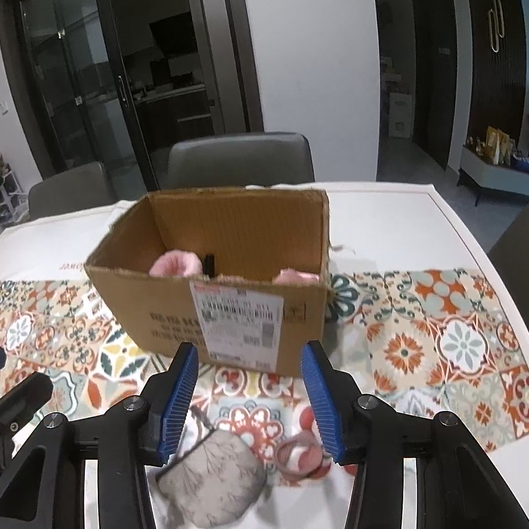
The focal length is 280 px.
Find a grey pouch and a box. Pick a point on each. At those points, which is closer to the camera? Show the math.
Grey pouch: at (215, 481), depth ≈ 21.0 cm
Box: at (253, 323), depth ≈ 23.3 cm
Depths: 21.0 < 23.3
Closer to the camera: grey pouch
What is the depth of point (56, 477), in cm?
4.3
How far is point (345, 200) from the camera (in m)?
0.547
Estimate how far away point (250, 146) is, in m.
0.626
